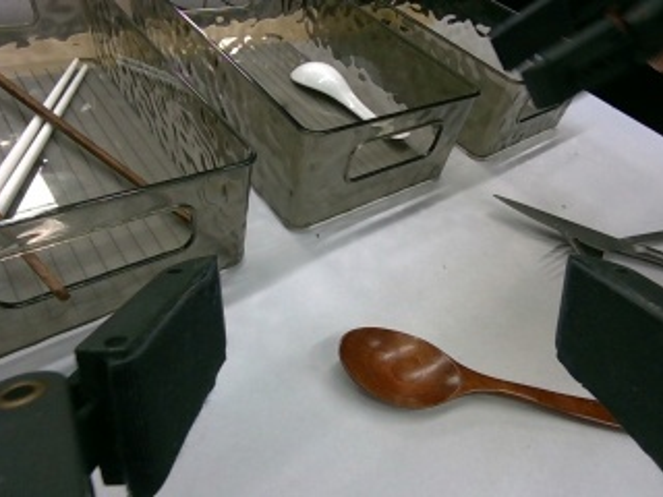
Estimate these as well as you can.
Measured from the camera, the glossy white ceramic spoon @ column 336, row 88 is 40.1 cm away.
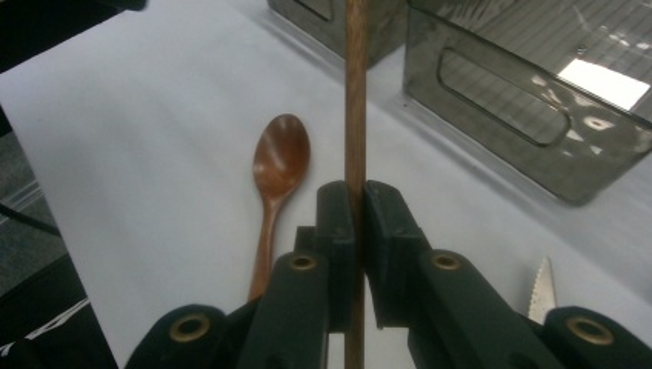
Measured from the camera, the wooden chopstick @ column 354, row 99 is 8.7 cm away.
